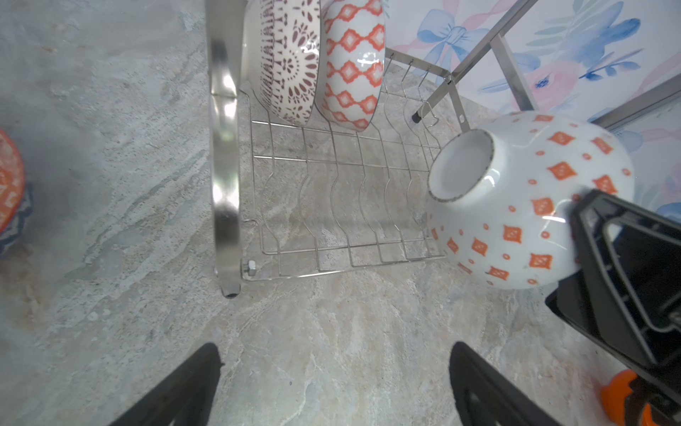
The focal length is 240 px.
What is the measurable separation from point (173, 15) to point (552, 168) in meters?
0.409

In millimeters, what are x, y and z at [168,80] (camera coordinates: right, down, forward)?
(-183, -142, 262)

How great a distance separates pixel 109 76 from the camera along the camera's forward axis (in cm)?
23.8

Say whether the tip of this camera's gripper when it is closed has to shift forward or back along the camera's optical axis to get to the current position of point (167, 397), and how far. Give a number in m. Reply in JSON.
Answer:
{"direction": "back", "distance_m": 0.028}

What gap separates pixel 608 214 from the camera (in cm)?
11.2

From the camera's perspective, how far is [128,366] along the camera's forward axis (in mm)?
177

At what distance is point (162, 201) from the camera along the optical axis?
0.222m

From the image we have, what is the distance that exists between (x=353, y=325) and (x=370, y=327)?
0.068 ft

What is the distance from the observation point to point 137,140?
0.230 m

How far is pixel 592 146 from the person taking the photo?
122 millimetres

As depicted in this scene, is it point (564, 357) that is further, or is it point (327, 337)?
point (564, 357)

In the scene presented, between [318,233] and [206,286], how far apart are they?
121 millimetres

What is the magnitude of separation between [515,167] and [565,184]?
2.2cm

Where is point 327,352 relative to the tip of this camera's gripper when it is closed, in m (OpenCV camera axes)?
(-0.006, 0.074, 0.143)

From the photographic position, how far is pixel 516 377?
327 mm

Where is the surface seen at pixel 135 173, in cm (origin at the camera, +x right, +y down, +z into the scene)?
(-18.4, -3.9, 22.0)

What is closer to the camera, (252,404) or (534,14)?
(252,404)

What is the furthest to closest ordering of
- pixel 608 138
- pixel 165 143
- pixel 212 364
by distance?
pixel 165 143, pixel 608 138, pixel 212 364

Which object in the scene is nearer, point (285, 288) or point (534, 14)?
point (285, 288)

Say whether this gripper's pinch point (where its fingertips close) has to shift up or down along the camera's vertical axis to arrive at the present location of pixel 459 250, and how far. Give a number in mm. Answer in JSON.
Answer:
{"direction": "up", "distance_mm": 31}

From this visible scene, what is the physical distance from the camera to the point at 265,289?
233 millimetres

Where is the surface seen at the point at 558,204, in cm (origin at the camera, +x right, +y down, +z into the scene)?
(11.1, -0.7, 11.8)

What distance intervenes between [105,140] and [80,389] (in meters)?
0.189

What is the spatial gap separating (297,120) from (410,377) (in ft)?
0.913

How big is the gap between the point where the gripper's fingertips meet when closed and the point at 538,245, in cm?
11.8

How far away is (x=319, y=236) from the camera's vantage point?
275mm

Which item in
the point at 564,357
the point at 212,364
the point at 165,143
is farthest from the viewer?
the point at 564,357
